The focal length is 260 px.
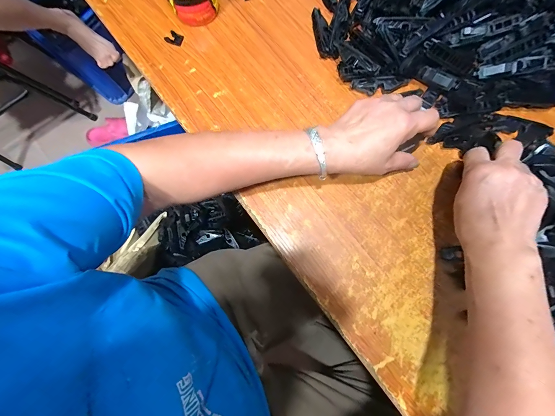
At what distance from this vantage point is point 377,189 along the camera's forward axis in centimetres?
34.9

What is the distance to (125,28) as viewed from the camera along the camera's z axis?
1.349 ft

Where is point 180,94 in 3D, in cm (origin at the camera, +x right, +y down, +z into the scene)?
(-14.3, -16.8, 38.4)

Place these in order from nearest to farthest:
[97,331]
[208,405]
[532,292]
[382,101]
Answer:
1. [97,331]
2. [532,292]
3. [208,405]
4. [382,101]

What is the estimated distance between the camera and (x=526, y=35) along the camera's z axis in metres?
0.333

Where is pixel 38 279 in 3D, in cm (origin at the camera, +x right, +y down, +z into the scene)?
(-14.6, 4.4, 15.9)

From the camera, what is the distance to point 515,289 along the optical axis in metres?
0.223

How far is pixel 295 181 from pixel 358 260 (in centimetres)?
13.2

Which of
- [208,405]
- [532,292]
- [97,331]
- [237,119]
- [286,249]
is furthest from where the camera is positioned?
[237,119]

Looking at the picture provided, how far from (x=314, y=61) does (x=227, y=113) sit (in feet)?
0.503

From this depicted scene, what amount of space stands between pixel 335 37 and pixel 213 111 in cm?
20.9

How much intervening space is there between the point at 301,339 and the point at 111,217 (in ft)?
1.933

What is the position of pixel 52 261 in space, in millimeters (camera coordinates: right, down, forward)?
(-143, 34, 166)

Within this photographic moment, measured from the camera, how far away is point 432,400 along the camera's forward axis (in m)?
0.296

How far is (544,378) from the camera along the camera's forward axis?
0.629 feet

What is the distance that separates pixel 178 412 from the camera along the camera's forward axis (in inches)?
9.32

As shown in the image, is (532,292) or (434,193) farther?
(434,193)

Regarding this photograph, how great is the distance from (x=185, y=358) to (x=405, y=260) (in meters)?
0.278

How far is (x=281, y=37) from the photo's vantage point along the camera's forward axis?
1.336 ft

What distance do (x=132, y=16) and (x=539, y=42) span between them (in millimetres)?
588

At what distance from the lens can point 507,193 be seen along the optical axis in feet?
0.829

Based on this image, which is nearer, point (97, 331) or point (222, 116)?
point (97, 331)

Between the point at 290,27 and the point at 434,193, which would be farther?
the point at 290,27
